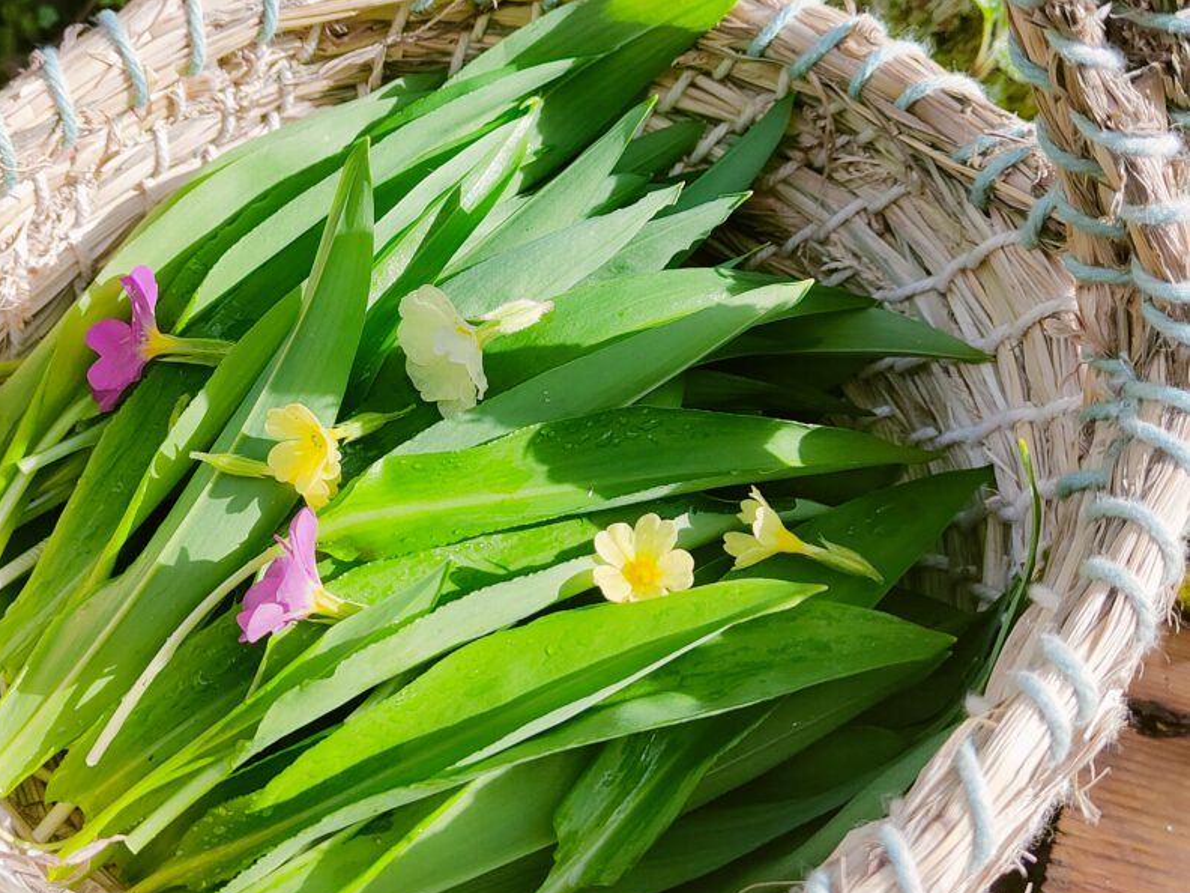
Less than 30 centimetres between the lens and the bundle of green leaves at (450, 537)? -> nope
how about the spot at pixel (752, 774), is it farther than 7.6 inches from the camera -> yep
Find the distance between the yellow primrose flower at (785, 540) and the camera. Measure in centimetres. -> 44.8 centimetres
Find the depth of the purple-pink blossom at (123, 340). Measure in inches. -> 19.5 inches
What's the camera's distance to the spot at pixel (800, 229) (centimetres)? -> 55.2 centimetres
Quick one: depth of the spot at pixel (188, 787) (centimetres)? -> 45.0 centimetres
